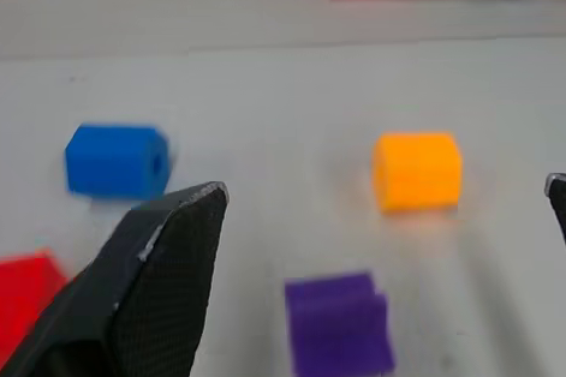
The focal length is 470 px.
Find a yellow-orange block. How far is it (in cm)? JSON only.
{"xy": [417, 171], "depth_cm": 18.2}
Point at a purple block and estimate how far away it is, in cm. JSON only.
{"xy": [339, 327], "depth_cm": 14.3}
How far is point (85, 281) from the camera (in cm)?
6.1
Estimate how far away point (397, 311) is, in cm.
15.6
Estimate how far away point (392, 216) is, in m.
0.18
